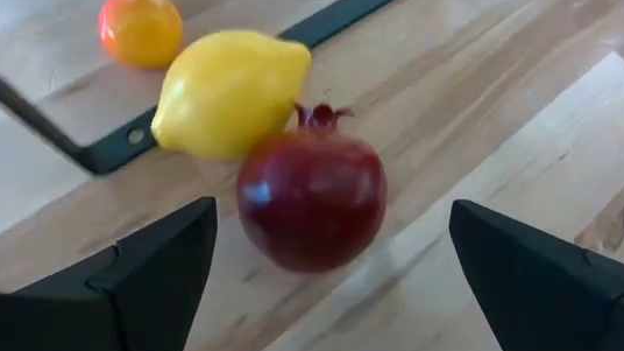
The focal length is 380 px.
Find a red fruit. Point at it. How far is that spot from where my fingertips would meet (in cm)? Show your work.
Where the fingertips would meet: pixel (332, 218), depth: about 11.0 cm
Red fruit: pixel (312, 196), depth: about 10.8 cm
Ahead = object depth - fingertip depth = 10.8 - 11.0 = -0.2 cm
Right of the fingertips: about -0.6 cm
Down from the fingertips: about -0.7 cm
Total distance = sqrt(ahead^2 + right^2 + down^2) = sqrt((-0.2)^2 + (-0.6)^2 + (-0.7)^2) = 0.9 cm
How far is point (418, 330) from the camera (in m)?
0.13
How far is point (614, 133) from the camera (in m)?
0.17
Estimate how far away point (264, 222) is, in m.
0.11
